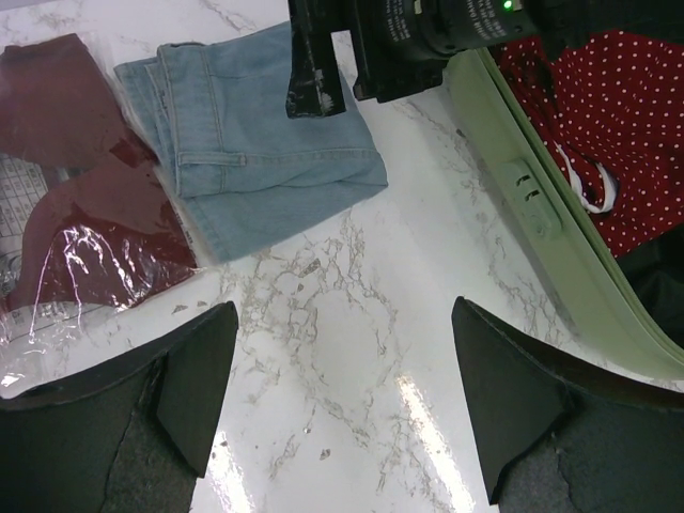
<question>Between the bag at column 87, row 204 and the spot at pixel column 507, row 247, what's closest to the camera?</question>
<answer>The bag at column 87, row 204</answer>
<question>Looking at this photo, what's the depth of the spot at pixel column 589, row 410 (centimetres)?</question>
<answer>About 6.5 cm</answer>
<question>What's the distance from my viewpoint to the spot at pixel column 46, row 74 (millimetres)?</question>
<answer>About 413 mm</answer>
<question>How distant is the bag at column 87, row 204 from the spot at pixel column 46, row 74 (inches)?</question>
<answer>About 6.1 in</answer>
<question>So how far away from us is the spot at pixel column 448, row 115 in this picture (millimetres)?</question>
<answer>About 491 mm</answer>
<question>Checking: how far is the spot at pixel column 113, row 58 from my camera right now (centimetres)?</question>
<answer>About 45.8 cm</answer>
